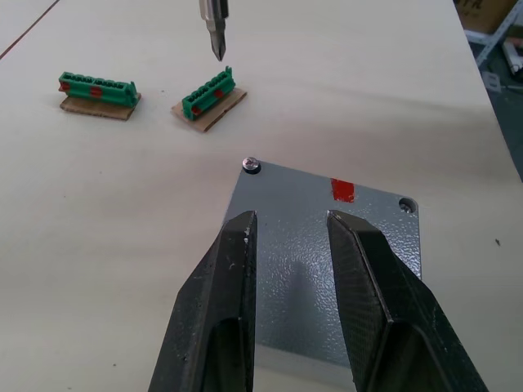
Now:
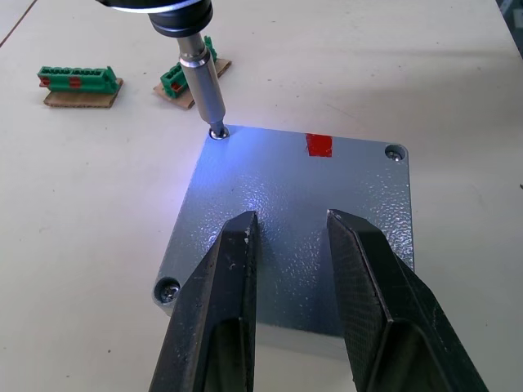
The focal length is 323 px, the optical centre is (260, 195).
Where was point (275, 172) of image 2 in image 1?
[302, 212]
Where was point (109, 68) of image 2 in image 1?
[132, 83]
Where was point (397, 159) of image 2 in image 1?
[408, 211]
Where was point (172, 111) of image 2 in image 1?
[188, 133]
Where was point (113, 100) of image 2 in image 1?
[131, 113]
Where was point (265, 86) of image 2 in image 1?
[278, 121]
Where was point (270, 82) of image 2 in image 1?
[284, 117]
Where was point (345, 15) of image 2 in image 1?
[354, 64]
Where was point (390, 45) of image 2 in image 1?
[393, 98]
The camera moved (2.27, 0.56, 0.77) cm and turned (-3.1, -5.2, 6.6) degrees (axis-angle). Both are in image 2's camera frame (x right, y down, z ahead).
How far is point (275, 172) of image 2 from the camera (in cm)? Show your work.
In image 1: (302, 212)
Lens distortion: small
Without the rotation = (302, 212) rotated by (3.1, 5.2, -6.6) degrees = (333, 188)
Shift in x = 333 - 275 = 58 px
Pixels from centre = 333 - 260 = 73 px
Depth = (focal length × move right - pixels from centre × move ahead) / shift = (323 × 2.27 - 73 × 0.77) / 58 = (733.21 - 56.21) / 58 = 677 / 58 = 11.7 cm
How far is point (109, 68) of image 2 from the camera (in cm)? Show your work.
In image 1: (132, 83)
Lens distortion: small
Without the rotation = (132, 83) rotated by (3.1, 5.2, -6.6) degrees = (150, 81)
Shift in x = 150 - 109 = 41 px
Pixels from centre = 150 - 260 = -110 px
Depth = (focal length × move right - pixels from centre × move ahead) / shift = (323 × 2.27 - (-110) × 0.77) / 41 = (733.21 - (-84.7)) / 41 = 817.91 / 41 = 19.9 cm
